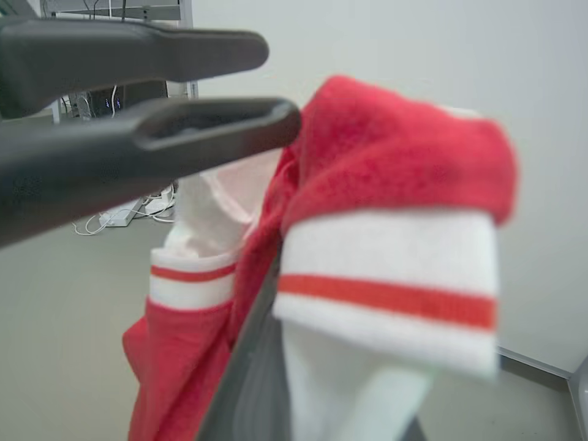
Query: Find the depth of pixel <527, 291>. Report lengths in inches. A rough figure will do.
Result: 21 in.
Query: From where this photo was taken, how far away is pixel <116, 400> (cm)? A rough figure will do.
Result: Roughly 57 cm.
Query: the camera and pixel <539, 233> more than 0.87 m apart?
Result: No.
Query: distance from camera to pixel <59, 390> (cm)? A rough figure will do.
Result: Maybe 59 cm.
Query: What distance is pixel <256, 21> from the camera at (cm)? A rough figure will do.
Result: Pixel <256, 21> sits about 59 cm away.
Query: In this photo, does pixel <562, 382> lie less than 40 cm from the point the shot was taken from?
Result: No.
